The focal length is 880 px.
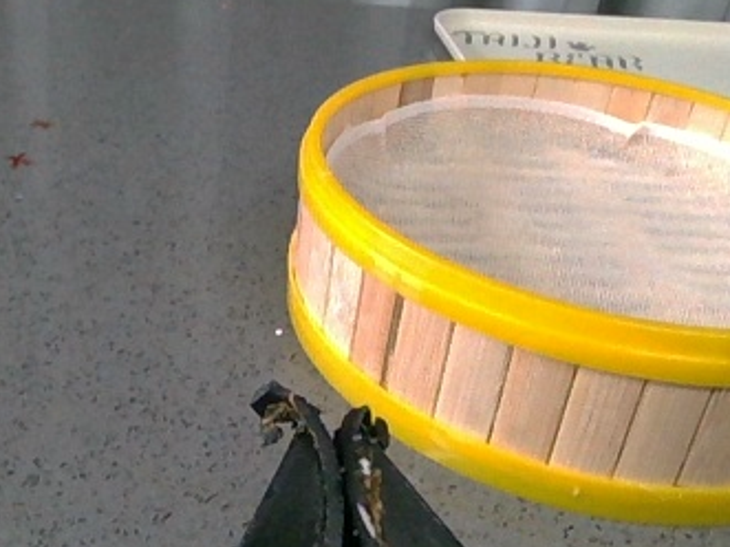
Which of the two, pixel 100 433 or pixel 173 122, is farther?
pixel 173 122

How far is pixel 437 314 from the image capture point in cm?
26.0

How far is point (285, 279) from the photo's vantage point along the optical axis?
14.36 inches

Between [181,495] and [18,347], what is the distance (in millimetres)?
93

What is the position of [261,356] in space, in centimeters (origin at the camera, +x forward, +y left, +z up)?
(31.7, 3.8, -3.0)

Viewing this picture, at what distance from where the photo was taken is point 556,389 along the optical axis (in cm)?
25.4

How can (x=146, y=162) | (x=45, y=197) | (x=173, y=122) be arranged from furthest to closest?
1. (x=173, y=122)
2. (x=146, y=162)
3. (x=45, y=197)

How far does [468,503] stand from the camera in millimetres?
270

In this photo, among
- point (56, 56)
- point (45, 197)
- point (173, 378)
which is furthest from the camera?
point (56, 56)

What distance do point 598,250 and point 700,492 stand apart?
11.4cm

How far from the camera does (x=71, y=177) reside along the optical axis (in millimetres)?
419

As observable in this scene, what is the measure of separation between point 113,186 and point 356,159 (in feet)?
0.42

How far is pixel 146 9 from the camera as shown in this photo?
0.68m

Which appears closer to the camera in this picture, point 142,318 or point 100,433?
point 100,433

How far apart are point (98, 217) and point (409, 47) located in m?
0.35

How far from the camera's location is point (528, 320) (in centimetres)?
24.6

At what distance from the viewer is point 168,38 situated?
0.63 metres

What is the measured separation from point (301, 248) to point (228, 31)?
389 mm

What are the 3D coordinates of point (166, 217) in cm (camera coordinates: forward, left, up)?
(39.8, 9.1, 2.6)

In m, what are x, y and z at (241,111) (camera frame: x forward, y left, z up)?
(0.515, 0.073, 0.096)

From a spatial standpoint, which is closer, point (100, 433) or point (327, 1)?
point (100, 433)

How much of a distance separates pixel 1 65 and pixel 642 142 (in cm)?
39.1

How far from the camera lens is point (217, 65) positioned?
0.59 meters
